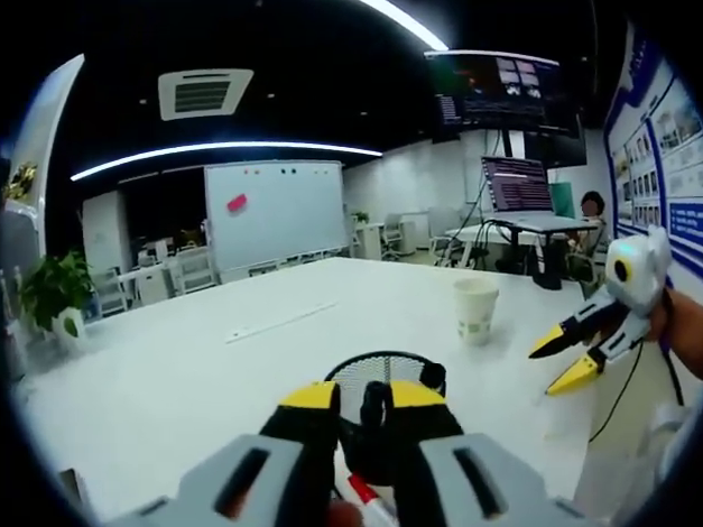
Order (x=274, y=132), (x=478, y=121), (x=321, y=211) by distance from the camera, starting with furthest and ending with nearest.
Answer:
1. (x=274, y=132)
2. (x=321, y=211)
3. (x=478, y=121)

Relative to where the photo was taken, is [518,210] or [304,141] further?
[304,141]

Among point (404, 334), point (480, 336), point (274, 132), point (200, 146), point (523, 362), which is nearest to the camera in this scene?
point (523, 362)

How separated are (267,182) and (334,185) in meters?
0.46

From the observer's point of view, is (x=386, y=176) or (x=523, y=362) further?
(x=386, y=176)

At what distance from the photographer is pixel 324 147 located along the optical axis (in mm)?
4507

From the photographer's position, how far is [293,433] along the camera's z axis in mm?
64

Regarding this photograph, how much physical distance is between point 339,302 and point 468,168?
471.8 cm

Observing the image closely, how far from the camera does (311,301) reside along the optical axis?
2.089ft

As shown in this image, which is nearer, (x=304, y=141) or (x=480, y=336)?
(x=480, y=336)

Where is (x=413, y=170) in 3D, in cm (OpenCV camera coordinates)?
(141.8, -216.4, 506.7)

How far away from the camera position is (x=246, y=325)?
50.9cm

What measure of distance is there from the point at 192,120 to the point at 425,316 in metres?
3.82

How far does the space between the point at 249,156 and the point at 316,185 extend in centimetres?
415.0

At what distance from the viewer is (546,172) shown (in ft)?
3.58

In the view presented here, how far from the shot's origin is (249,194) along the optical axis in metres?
1.20

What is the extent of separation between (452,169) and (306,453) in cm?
525.0

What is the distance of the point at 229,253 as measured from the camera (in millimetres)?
1160

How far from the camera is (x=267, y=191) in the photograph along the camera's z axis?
1.26 m

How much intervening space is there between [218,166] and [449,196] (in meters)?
4.54

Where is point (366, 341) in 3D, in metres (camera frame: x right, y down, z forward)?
(0.025, 0.136, 0.395)

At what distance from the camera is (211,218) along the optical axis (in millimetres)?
1081

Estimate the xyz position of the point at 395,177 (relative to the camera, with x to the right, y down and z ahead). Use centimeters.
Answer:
(105.3, -210.3, 543.2)
